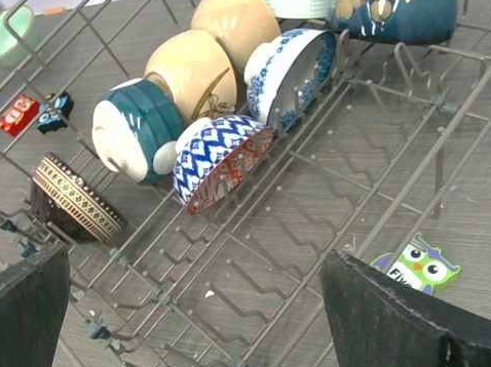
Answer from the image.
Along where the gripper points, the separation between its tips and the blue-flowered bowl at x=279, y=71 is 27.1 centimeters.
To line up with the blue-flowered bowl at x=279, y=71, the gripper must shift right.
